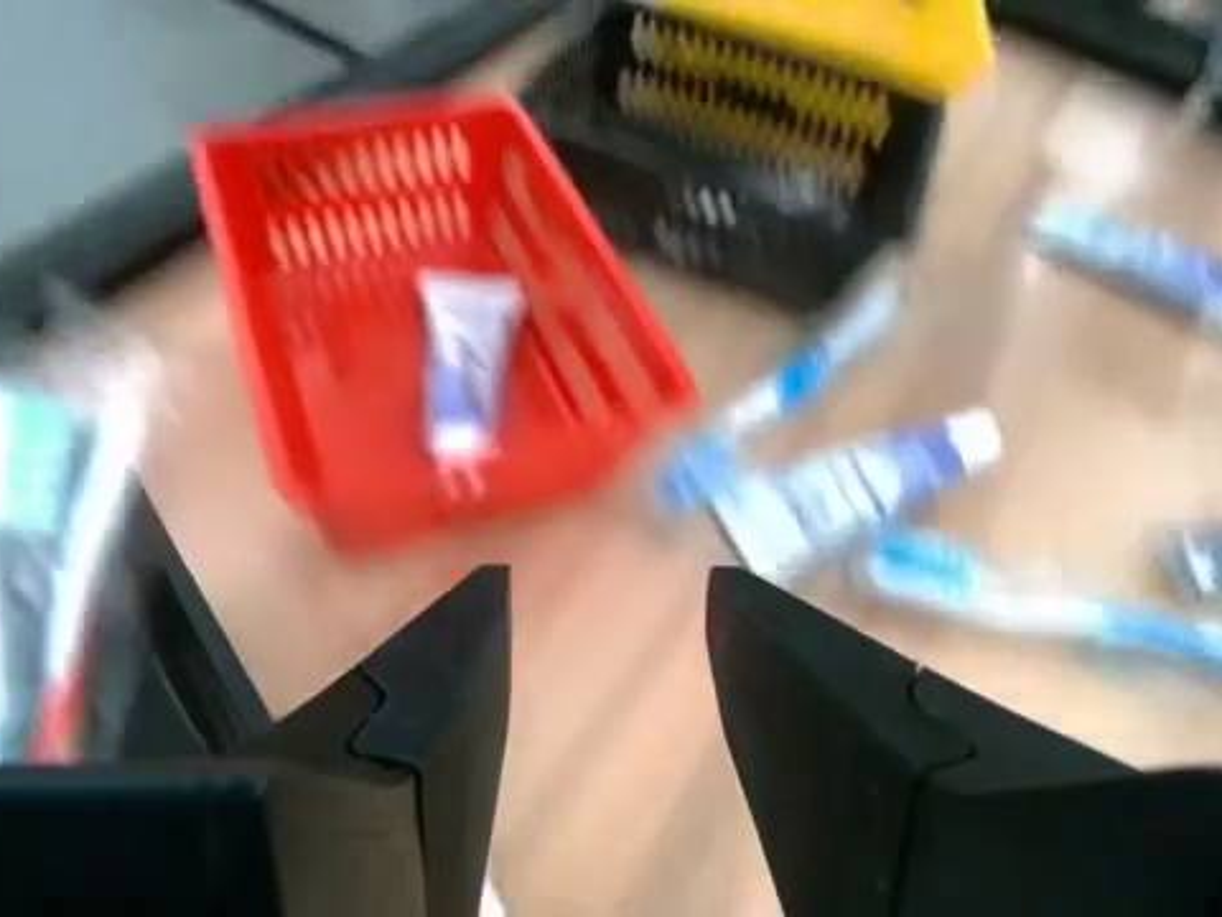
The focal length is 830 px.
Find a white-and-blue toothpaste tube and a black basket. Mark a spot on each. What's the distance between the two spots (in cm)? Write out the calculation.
White-and-blue toothpaste tube: at (1129, 253), depth ≈ 36.1 cm
Black basket: at (749, 161), depth ≈ 38.0 cm
Offset across the image ≈ 17.0 cm
Depth offset = 38.0 - 36.1 = 1.9 cm
Total distance = √(offset across the image² + depth offset²) = √(17.0² + 1.9²) = 17.1 cm
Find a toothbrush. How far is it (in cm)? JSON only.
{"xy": [925, 571], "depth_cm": 25.0}
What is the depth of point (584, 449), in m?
0.220
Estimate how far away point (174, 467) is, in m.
0.256
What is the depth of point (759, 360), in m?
0.312
